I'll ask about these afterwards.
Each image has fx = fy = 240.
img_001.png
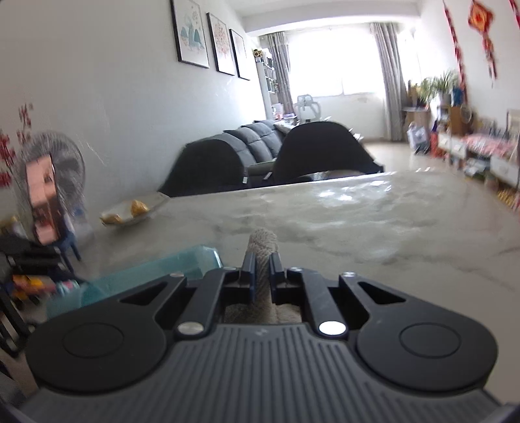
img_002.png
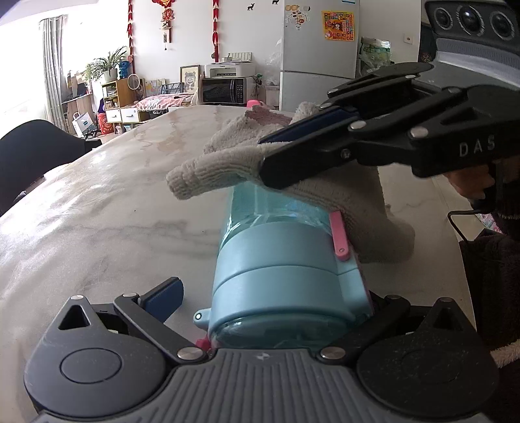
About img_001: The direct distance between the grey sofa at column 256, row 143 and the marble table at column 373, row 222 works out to 2.0 meters.
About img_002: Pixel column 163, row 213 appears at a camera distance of 0.3 meters.
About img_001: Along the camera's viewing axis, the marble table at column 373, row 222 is 0.3 meters out.
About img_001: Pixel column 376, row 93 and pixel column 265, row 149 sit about 3.4 meters from each other.
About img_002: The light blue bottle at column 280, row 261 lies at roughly 0.1 meters from the camera.
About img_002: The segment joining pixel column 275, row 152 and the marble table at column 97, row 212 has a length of 0.3 meters.
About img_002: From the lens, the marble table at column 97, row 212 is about 0.3 meters away.
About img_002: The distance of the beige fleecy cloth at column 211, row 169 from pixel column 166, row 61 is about 2.9 meters.
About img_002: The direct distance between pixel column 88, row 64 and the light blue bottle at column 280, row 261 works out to 3.9 meters.
